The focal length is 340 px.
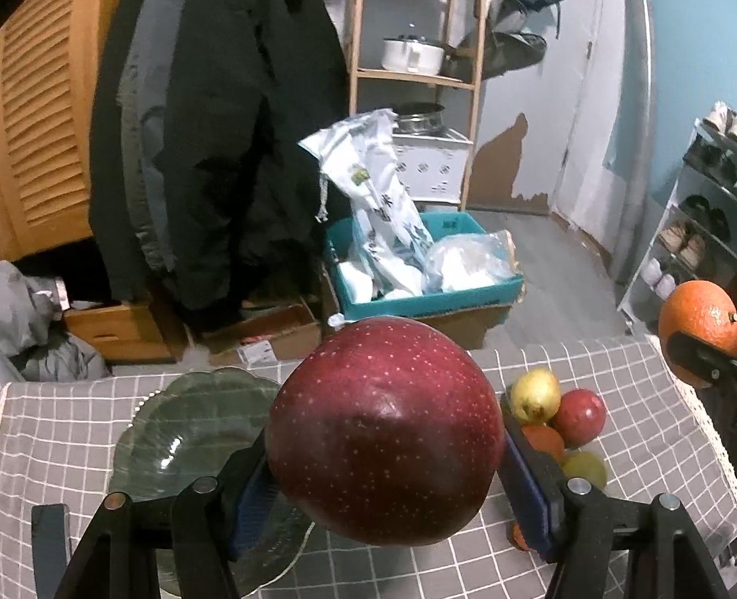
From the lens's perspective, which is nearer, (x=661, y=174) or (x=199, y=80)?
(x=199, y=80)

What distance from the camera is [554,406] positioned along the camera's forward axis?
1.075 ft

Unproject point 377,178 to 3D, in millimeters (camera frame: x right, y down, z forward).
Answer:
(15, -234, 624)

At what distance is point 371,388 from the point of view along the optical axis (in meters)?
0.070

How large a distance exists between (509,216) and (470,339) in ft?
4.310

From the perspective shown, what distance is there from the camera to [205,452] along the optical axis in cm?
32.1

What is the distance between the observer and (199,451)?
0.321 metres

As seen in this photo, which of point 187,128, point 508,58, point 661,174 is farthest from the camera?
point 661,174

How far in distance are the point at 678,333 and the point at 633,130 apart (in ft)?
5.757

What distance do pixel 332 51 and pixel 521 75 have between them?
46.11 inches

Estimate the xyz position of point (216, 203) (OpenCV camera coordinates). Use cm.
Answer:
(-24.9, -16.0, 50.2)

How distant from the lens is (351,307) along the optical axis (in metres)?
0.545

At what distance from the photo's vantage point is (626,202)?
1.184m

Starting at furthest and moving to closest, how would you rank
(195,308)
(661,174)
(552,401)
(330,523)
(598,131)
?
(598,131)
(661,174)
(195,308)
(552,401)
(330,523)

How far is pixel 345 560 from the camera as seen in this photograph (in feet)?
0.750

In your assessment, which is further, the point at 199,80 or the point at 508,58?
the point at 508,58

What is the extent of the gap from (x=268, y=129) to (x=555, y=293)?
3.856 ft

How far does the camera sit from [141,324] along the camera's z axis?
0.725 meters

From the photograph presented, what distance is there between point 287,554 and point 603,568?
0.251 m

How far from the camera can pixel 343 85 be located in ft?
2.188

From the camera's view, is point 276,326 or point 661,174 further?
point 661,174

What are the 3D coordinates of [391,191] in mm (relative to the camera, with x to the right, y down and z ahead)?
(45, -219, 664)

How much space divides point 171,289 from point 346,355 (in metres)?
0.682
